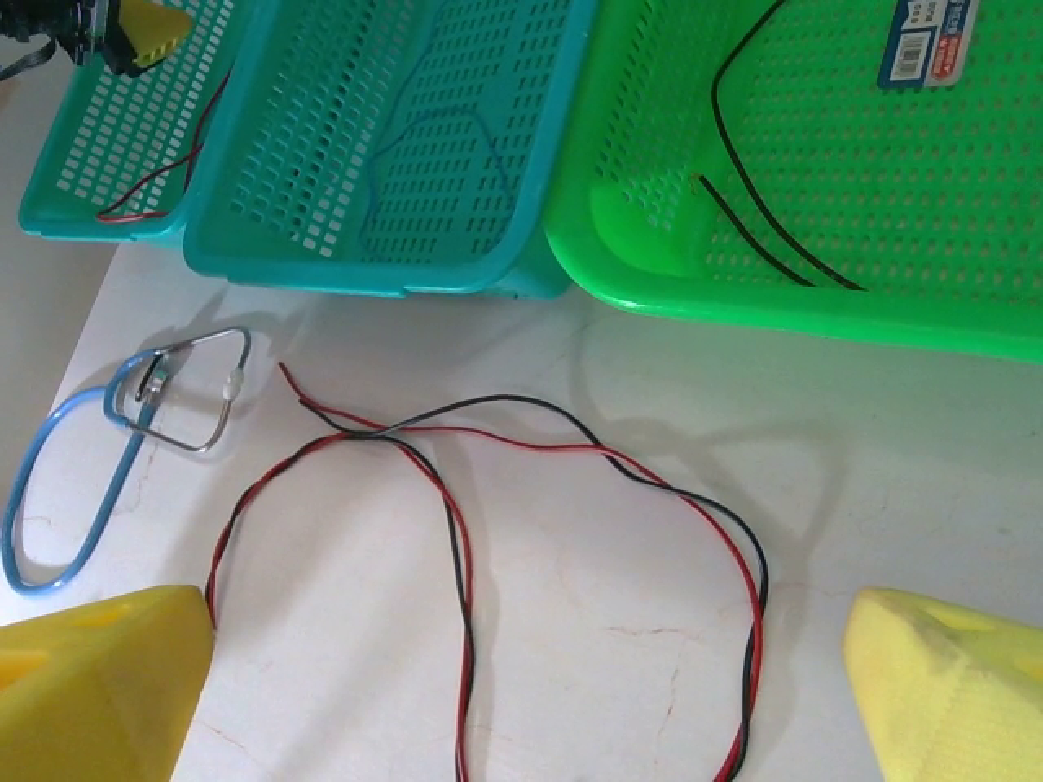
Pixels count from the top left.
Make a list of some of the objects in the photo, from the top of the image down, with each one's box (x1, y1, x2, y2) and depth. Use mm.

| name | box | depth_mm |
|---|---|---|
| bright green plastic basket | [548, 0, 1043, 360] | 292 |
| teal plastic basket | [184, 0, 596, 297] | 482 |
| teal plastic basket | [20, 0, 251, 244] | 581 |
| blue and white package | [878, 0, 979, 90] | 307 |
| blue stethoscope | [0, 327, 253, 596] | 545 |
| red and black wire | [207, 365, 769, 782] | 434 |

